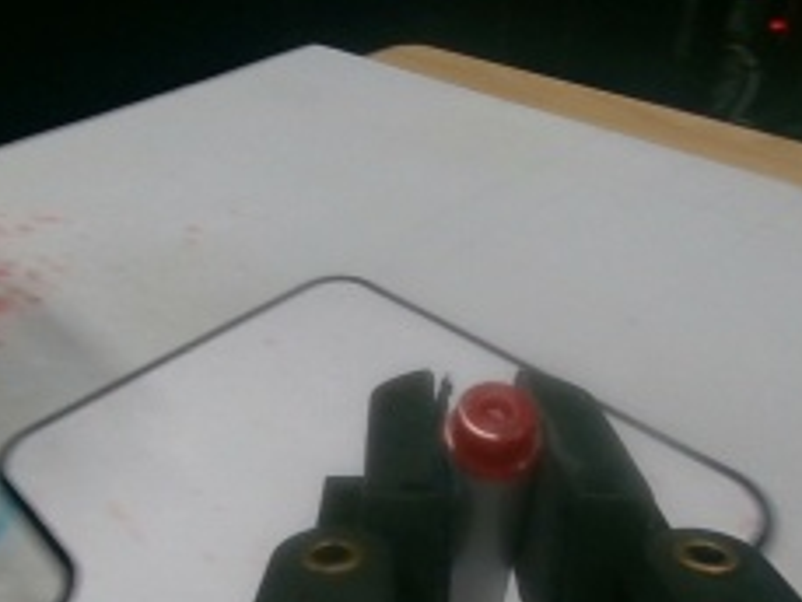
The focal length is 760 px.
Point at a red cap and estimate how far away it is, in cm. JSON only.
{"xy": [492, 439], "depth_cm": 8.7}
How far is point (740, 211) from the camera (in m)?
0.360
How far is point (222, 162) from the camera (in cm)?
43.6
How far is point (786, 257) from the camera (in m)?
0.328
